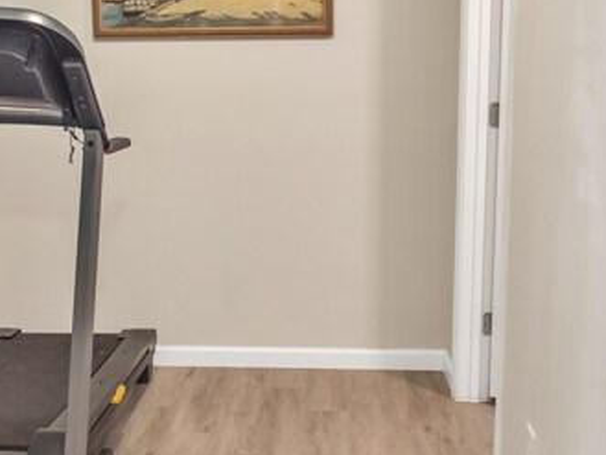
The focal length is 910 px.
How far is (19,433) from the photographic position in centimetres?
277

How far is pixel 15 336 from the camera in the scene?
12.1 feet

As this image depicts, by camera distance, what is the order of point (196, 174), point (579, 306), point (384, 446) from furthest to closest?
point (196, 174) → point (384, 446) → point (579, 306)

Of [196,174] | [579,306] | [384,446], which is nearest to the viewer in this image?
[579,306]

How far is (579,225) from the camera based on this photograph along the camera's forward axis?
190 cm

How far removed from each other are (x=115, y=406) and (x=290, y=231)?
1139 mm

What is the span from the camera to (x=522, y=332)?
2.42 m

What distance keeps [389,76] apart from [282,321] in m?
1.15

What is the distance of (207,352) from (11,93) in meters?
2.00

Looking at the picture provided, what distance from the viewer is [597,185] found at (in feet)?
5.80

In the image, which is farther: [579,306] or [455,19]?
[455,19]

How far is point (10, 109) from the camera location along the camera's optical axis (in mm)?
2418

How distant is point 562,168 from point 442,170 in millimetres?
1818

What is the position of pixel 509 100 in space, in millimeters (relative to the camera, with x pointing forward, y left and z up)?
(2520, -567, 350)

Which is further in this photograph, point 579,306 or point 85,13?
point 85,13

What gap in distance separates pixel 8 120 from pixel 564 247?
145cm

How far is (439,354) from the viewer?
3977mm

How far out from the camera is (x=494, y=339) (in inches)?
142

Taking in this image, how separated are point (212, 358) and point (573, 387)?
2.30 metres

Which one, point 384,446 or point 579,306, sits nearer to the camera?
point 579,306

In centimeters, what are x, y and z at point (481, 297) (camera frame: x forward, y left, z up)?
(360, -70, -27)

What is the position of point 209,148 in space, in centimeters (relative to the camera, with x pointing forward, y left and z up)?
(386, 40, 34)

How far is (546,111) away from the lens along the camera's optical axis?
217 centimetres
